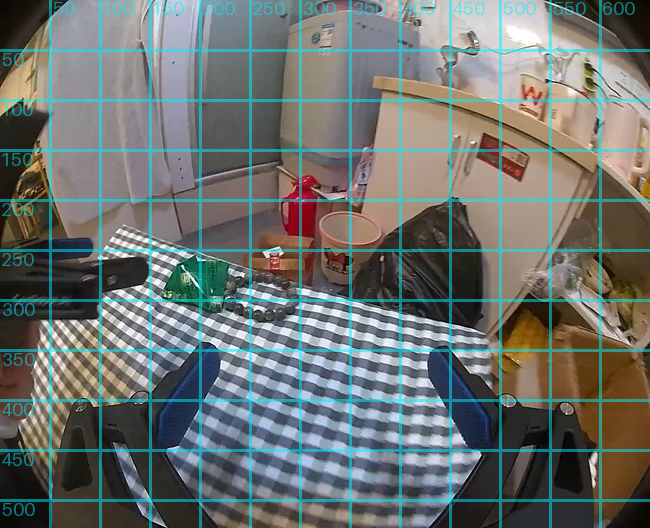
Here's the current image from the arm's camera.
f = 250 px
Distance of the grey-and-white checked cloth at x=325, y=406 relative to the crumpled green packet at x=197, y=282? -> Approx. 18.2 centimeters
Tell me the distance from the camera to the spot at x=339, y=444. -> Approx. 16.1 centimeters
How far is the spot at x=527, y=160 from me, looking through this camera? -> Approx. 41.9 centimeters
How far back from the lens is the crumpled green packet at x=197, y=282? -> Approx. 24.9 centimeters
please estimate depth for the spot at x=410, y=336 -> Approx. 24.3 centimeters
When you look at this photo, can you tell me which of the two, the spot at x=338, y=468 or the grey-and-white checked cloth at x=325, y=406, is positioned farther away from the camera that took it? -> The grey-and-white checked cloth at x=325, y=406
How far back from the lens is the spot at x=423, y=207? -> Approx. 75.5 centimeters
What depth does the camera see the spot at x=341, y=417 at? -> Approx. 18.1 centimeters
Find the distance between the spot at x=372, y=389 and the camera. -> Approx. 20.2 centimeters
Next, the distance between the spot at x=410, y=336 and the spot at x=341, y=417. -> Approx. 11.1 centimeters
